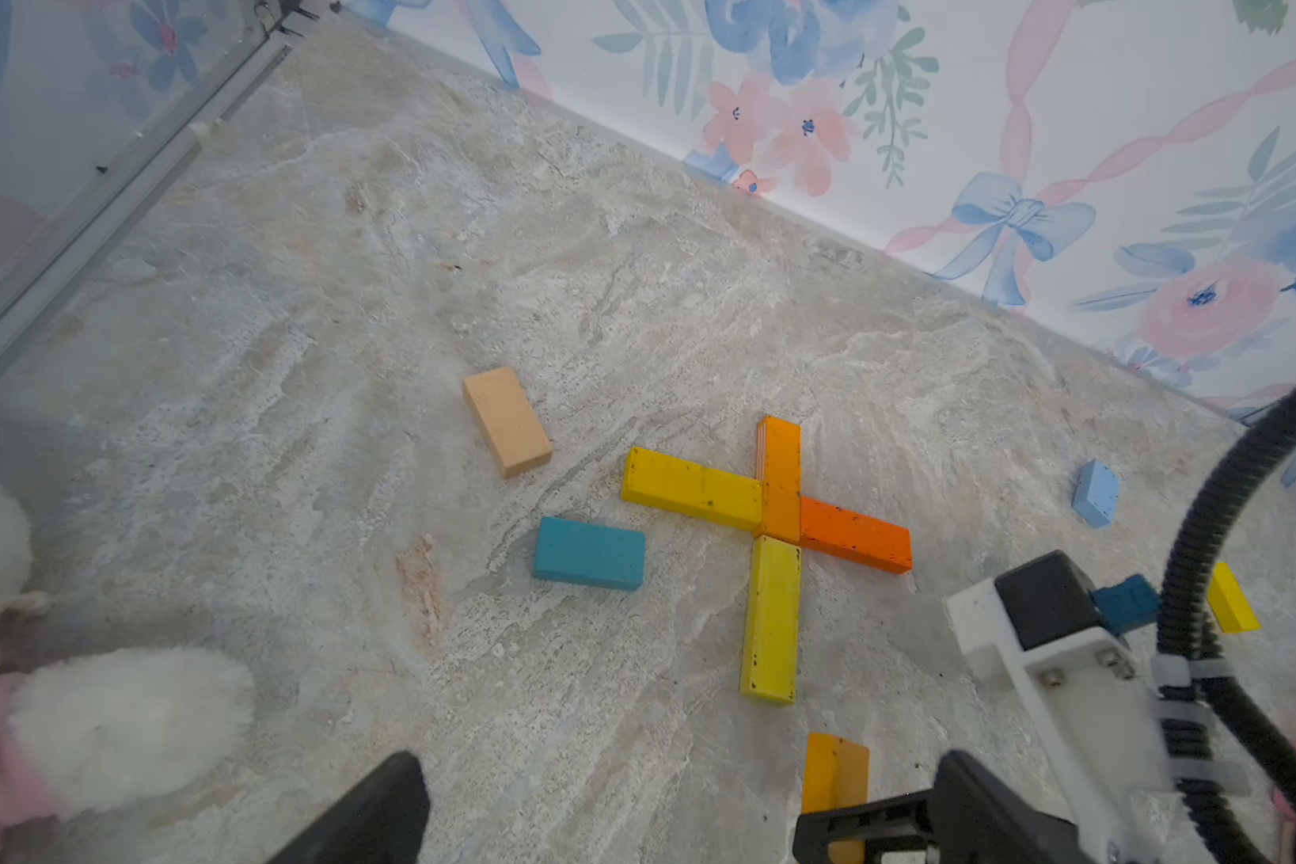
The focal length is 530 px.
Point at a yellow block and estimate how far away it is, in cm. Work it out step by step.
Pixel: (670, 483)
Opposite edges: (625, 472), (761, 506)
Apparent size = sqrt((761 - 625)^2 + (506 - 472)^2) = 140 px
Physical size ≈ 8.9 cm
Distance = focal length * physical size / apparent size = 530 * 8.9 / 140 = 33.7 cm
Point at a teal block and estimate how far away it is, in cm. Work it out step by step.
Pixel: (595, 555)
Opposite edges: (536, 546), (643, 564)
Apparent size = sqrt((643 - 536)^2 + (564 - 546)^2) = 109 px
Physical size ≈ 5.8 cm
Distance = focal length * physical size / apparent size = 530 * 5.8 / 109 = 28.2 cm
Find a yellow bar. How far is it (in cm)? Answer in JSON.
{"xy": [1229, 605], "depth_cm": 47.9}
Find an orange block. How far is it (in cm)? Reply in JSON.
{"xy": [838, 532], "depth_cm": 35.5}
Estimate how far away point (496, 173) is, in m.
0.400
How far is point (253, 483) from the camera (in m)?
0.258
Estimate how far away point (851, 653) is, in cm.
33.6
